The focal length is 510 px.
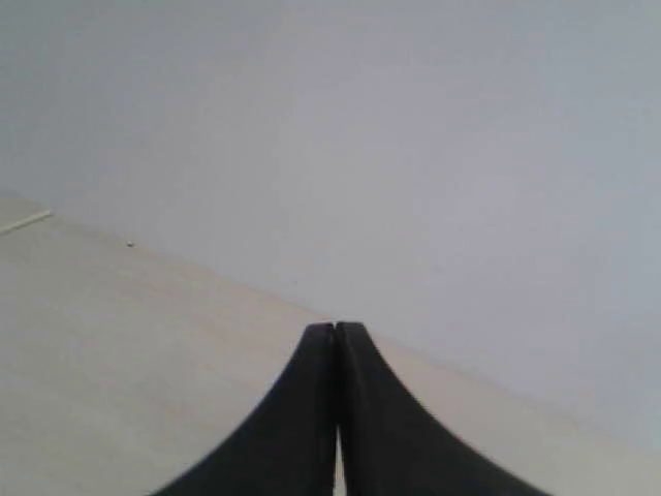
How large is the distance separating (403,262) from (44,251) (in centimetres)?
44.0

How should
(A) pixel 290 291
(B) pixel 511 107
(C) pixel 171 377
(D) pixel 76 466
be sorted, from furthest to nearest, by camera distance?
(A) pixel 290 291, (B) pixel 511 107, (C) pixel 171 377, (D) pixel 76 466

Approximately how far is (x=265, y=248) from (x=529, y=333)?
0.363m

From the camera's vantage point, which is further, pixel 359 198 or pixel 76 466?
pixel 359 198

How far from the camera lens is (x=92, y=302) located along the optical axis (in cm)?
54.6

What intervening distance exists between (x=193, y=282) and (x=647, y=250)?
56.6cm

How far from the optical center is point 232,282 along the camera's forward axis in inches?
27.81

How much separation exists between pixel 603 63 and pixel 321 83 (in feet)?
1.016

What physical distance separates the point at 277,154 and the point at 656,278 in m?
0.490

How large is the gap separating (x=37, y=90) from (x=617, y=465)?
2.784ft

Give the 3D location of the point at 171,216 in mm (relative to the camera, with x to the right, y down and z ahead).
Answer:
(-211, -12, 688)

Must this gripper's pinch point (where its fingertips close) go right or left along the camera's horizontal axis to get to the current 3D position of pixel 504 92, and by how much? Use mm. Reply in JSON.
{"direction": "right", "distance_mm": 198}

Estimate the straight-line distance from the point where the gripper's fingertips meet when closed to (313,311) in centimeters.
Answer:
59.5

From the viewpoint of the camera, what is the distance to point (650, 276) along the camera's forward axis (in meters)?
0.628

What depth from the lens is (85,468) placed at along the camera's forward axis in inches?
13.94

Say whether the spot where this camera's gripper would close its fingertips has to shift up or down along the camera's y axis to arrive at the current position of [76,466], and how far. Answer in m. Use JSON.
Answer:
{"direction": "down", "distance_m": 0.134}

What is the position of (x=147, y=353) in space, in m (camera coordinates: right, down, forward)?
(-0.176, 0.125, 0.496)

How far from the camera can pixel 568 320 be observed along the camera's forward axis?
653 mm

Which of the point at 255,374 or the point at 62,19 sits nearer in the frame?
the point at 255,374

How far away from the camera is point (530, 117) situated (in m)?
0.587

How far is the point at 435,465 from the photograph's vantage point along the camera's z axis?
64 millimetres

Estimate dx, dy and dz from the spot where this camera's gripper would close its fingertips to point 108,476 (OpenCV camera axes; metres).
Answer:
(-0.153, 0.142, 0.235)

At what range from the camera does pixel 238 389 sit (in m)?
0.494

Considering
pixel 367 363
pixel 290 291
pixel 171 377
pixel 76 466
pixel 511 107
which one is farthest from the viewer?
pixel 290 291

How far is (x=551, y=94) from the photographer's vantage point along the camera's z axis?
0.575 metres

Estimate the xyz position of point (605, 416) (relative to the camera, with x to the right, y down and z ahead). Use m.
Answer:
(0.369, 0.255, 0.684)
